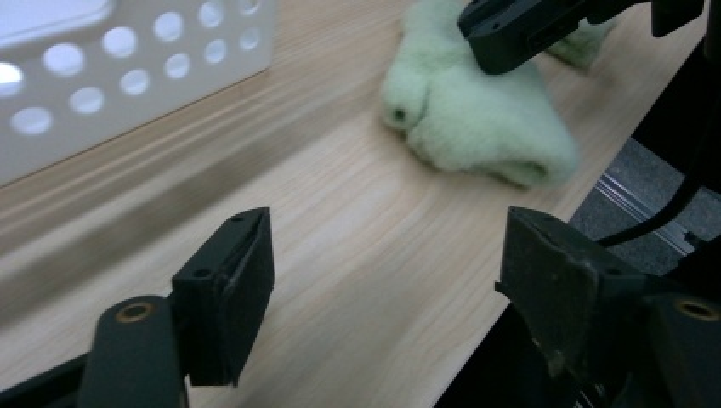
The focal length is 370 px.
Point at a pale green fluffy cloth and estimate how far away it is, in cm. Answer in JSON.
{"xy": [475, 119], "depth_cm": 14.5}
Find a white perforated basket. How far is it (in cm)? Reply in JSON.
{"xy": [128, 77], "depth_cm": 11.5}
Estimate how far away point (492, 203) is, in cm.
15.6
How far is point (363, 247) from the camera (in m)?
0.133
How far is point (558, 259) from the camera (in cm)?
7.3
